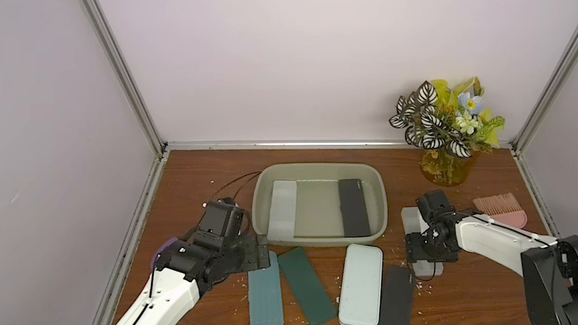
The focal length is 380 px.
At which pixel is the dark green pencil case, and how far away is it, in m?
(316, 306), 0.895 m
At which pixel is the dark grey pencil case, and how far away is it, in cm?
(394, 321), 85.6 cm
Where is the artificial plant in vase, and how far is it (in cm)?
(450, 126), 93.1 cm
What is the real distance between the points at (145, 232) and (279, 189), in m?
0.39
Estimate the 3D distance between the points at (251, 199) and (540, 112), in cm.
88.2
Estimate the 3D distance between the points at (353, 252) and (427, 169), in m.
0.37
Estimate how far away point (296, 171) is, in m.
1.09
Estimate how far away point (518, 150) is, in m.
1.24
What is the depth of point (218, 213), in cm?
61.8
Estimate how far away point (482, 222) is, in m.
0.65
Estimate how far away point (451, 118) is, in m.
0.94
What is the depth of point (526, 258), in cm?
50.8
